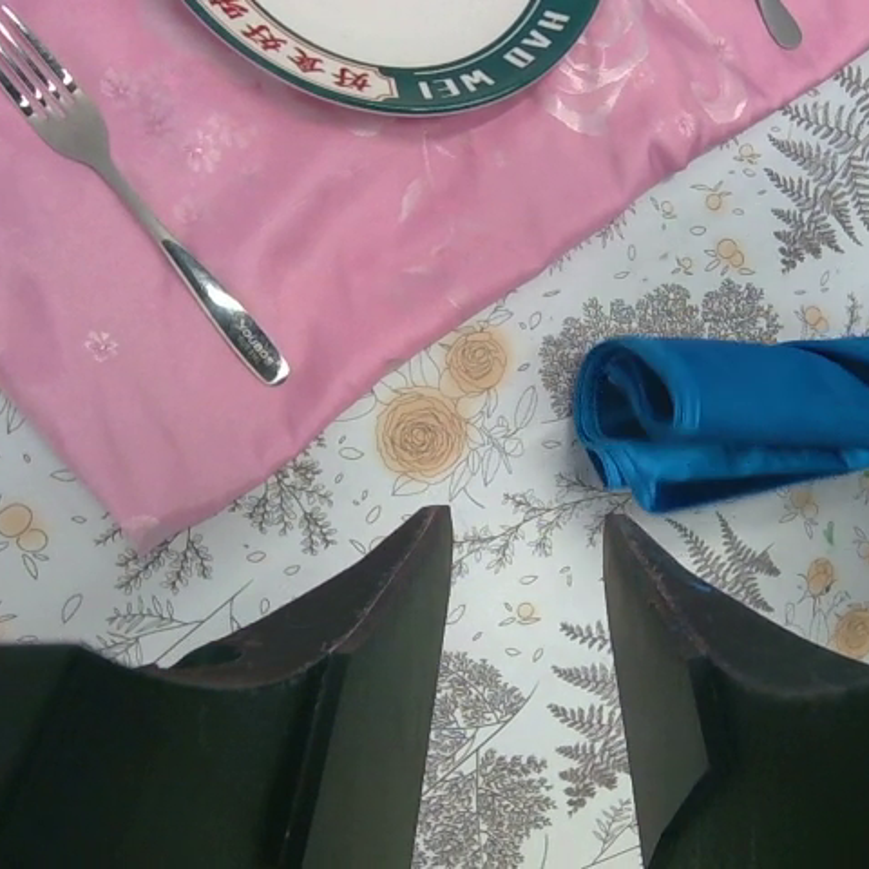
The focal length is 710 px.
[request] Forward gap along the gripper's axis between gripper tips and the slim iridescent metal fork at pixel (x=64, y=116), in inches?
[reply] Roughly 7.1 inches
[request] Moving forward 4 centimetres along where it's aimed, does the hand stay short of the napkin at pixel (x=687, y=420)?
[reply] Yes
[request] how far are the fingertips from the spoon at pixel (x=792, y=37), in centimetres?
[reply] Roughly 33.9 centimetres
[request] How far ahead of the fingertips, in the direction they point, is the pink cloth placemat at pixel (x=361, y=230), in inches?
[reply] Roughly 6.9 inches
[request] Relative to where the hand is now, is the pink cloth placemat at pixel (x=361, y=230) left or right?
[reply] Left
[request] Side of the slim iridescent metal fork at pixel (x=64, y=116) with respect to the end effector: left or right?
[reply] Left
